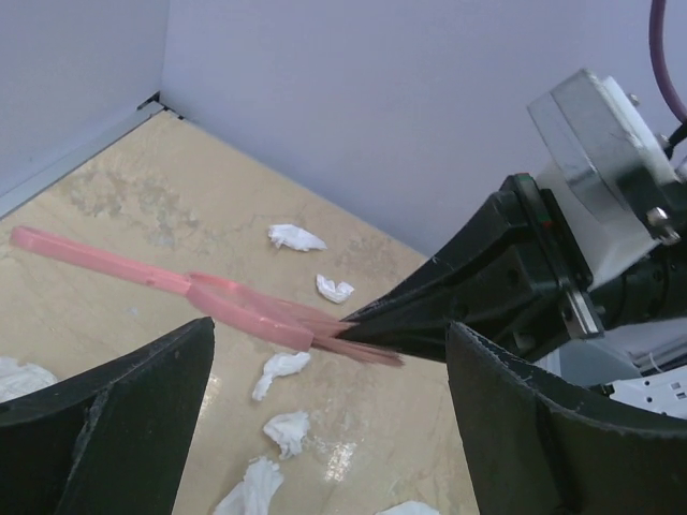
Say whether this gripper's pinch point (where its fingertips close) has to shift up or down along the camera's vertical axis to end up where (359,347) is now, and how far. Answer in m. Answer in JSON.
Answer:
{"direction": "down", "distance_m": 0.023}

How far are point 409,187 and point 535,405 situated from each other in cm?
65.5

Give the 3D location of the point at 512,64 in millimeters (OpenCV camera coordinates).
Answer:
(213, -258, 545)

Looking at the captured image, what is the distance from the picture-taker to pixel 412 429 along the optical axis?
1.744 ft

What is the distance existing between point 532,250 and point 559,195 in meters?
0.031

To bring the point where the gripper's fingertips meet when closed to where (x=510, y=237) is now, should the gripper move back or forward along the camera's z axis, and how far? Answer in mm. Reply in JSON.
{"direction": "forward", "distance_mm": 37}

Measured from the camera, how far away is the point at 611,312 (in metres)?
0.205

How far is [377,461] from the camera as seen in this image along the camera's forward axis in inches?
19.18

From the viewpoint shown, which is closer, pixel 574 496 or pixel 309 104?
pixel 574 496

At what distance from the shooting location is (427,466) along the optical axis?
51.0 cm

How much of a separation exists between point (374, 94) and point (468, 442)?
0.590 metres

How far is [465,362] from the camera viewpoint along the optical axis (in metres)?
0.121

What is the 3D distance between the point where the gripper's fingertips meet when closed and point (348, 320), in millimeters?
91

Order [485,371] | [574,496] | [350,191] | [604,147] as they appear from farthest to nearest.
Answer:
[350,191] > [604,147] > [485,371] > [574,496]

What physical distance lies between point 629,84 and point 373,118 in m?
0.341

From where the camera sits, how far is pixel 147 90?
69.5cm

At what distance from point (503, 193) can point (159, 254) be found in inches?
18.18

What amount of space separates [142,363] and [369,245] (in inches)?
24.11

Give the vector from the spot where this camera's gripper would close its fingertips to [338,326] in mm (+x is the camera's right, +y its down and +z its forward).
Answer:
(2, 12, 87)

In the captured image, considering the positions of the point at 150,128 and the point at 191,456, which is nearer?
the point at 191,456

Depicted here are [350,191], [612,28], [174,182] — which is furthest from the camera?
[350,191]

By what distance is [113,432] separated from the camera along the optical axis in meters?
0.085

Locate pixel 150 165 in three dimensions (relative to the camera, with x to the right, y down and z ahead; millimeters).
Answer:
(-293, -140, 610)

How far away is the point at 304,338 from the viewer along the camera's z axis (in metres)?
0.204

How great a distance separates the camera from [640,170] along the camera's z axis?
124 mm

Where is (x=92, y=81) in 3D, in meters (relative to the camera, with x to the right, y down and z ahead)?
(-0.349, -0.244, 0.561)

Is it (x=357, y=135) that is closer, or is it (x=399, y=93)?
(x=399, y=93)
